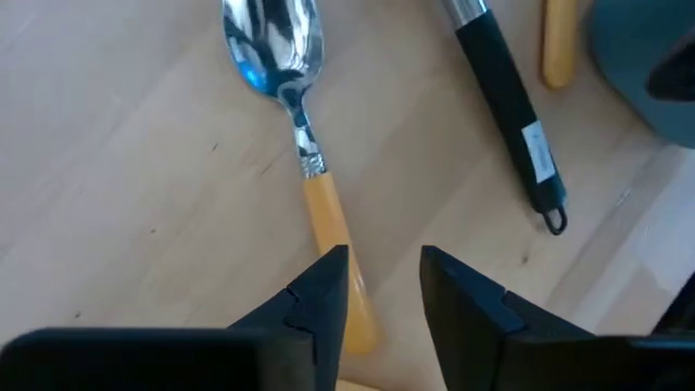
<question>Suppose a hand presses on the camera-view right side of the pale wooden handle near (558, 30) and shoves it sideways; will the pale wooden handle go toward the gripper or away from the gripper?</question>
<answer>toward the gripper</answer>
<question>In a horizontally flipped print of this photo, which half, left or right, should you tell a friend to check for the pale wooden handle?</question>
<answer>left</answer>
